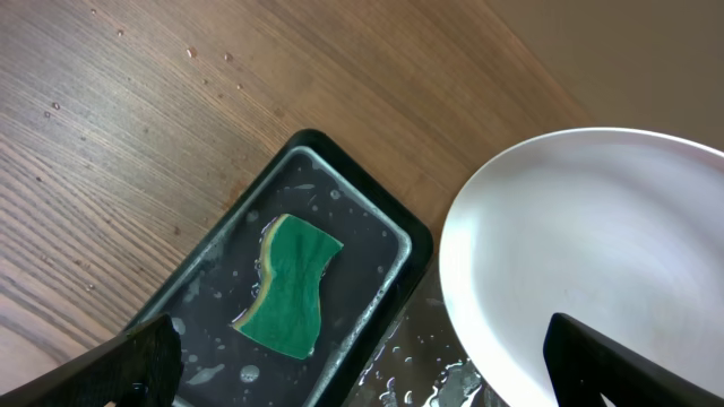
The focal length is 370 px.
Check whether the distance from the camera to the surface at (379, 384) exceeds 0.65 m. No
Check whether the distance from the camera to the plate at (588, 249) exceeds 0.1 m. Yes
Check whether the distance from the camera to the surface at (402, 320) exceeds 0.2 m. Yes
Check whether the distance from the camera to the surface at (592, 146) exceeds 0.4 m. No
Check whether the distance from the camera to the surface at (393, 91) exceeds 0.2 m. Yes
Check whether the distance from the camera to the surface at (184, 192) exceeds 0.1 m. Yes
